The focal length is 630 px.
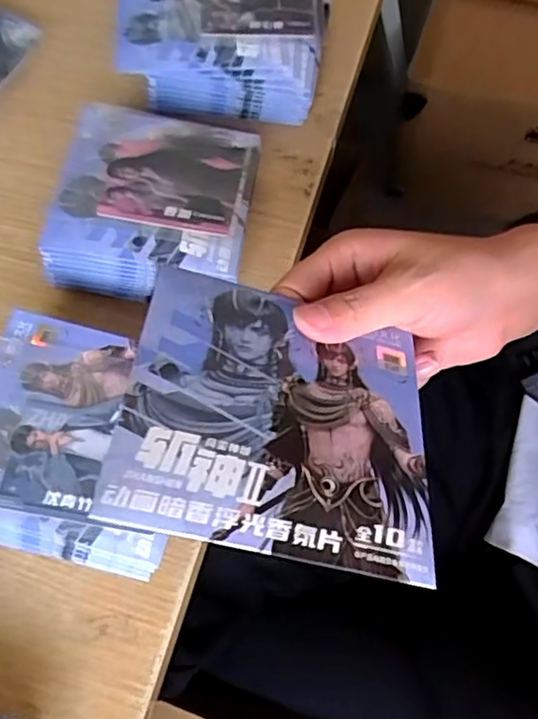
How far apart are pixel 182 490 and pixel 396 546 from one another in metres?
0.08

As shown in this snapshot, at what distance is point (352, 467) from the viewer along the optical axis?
0.839ft

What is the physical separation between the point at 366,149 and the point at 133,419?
3.687 ft

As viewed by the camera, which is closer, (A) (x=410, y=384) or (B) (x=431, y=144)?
(A) (x=410, y=384)

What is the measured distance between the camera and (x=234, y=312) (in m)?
0.29

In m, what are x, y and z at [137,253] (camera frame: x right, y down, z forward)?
(-0.089, -0.072, 0.430)

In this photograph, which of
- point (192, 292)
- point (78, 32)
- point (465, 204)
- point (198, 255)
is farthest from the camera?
point (465, 204)

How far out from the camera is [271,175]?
51.9 cm

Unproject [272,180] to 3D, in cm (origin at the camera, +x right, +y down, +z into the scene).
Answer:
(0.3, -14.5, 51.8)

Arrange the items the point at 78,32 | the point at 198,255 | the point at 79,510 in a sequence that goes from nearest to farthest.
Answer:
1. the point at 79,510
2. the point at 198,255
3. the point at 78,32

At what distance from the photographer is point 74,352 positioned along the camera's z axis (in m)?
0.40

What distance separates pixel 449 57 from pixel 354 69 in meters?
0.71

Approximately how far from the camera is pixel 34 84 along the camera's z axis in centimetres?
56.6

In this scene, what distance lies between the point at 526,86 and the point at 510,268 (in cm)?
98.4

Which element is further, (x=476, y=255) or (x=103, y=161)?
(x=103, y=161)

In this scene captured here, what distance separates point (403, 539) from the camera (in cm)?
24.2

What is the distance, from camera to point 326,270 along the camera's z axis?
32.1cm

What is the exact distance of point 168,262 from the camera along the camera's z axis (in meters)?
0.43

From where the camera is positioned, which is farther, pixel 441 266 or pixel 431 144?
pixel 431 144

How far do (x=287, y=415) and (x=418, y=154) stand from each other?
44.76 inches

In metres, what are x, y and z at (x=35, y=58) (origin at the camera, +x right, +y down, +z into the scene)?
(-0.212, -0.272, 0.579)

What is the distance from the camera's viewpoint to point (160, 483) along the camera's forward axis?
0.745ft

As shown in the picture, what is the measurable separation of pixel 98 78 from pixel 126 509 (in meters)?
0.50
